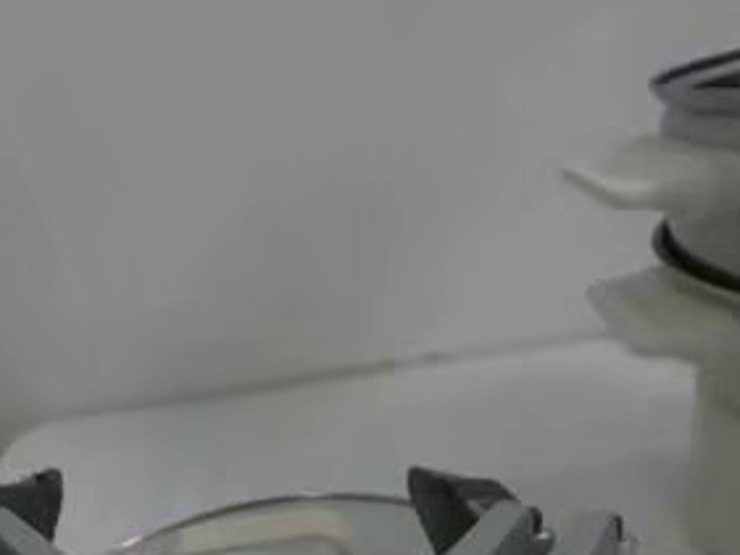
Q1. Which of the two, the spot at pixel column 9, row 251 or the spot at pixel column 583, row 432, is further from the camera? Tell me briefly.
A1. the spot at pixel column 9, row 251

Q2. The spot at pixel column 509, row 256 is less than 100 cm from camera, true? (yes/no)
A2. Yes.

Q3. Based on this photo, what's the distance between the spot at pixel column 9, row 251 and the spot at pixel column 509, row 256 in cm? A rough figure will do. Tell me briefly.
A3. About 41 cm.

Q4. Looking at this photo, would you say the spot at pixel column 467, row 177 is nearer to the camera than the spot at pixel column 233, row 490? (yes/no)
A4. No.

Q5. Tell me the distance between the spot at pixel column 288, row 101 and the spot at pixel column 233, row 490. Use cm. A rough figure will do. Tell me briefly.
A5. About 30 cm apart.

